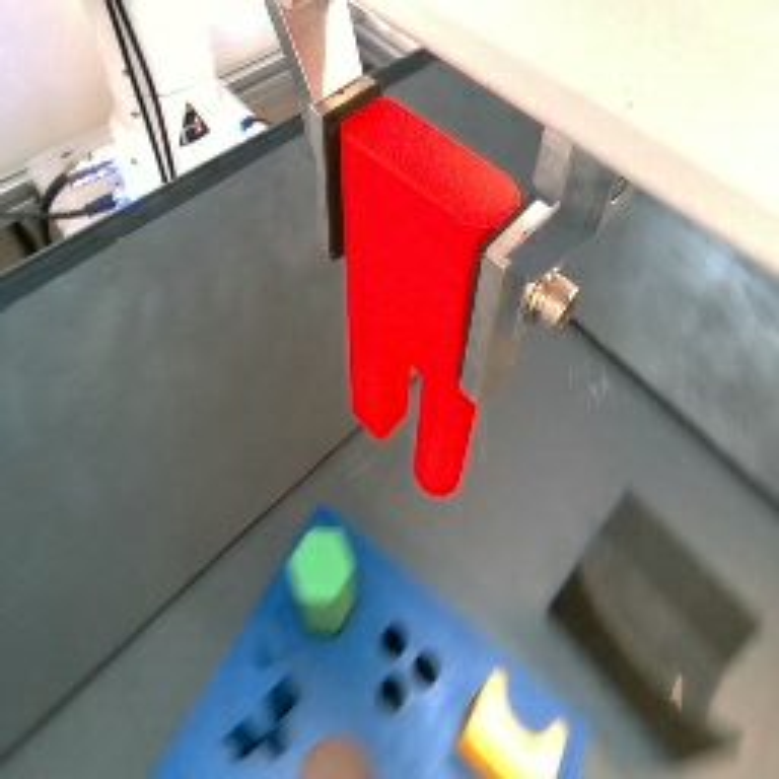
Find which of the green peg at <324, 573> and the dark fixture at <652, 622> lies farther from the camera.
the dark fixture
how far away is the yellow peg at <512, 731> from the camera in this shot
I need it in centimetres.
26.9 centimetres
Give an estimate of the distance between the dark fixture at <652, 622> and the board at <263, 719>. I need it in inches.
12.4 inches
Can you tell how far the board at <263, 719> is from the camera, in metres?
0.320 metres
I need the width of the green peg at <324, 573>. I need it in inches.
1.6 inches
